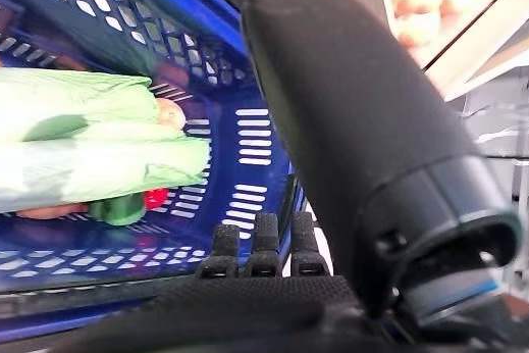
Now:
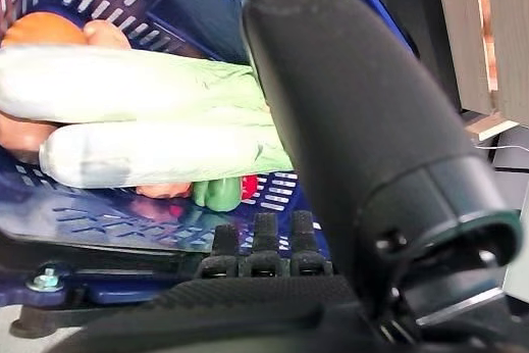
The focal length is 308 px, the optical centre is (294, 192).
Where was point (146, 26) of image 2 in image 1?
[14, 39]
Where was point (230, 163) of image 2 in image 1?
[117, 179]
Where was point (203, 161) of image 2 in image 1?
[84, 180]
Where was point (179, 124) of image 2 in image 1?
[53, 144]
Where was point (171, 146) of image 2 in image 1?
[44, 168]
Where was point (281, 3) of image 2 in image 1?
on the gripper
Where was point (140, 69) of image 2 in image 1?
[1, 90]
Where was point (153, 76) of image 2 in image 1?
[17, 95]
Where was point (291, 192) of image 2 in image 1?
[198, 199]
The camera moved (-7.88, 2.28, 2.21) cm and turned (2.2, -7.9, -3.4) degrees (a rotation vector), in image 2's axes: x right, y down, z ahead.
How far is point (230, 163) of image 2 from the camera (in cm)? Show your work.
Same point in image 1: (117, 179)
Lens distortion: small
With the camera's turn undone = (117, 179) rotated by (-2.2, 7.9, 3.4) degrees = (170, 183)
Shift in x = 170 − 230 = -60 px
Pixels from centre = 170 − 294 = -124 px
Depth = (focal length × move right − pixels from centre × move ahead) ÷ shift = (308 × (-7.88) − (-124) × 2.21) ÷ (-60) = (-2427.04 − (-274.04)) ÷ (-60) = -2153 ÷ (-60) = 35.9 cm
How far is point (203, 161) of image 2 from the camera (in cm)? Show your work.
Same point in image 1: (84, 180)
Lens distortion: small
With the camera's turn undone = (84, 180) rotated by (-2.2, 7.9, 3.4) degrees = (142, 182)
Shift in x = 142 − 203 = -61 px
Pixels from centre = 142 − 294 = -152 px
Depth = (focal length × move right − pixels from centre × move ahead) ÷ shift = (308 × (-7.88) − (-152) × 2.21) ÷ (-61) = (-2427.04 − (-335.92)) ÷ (-61) = -2091.12 ÷ (-61) = 34.3 cm
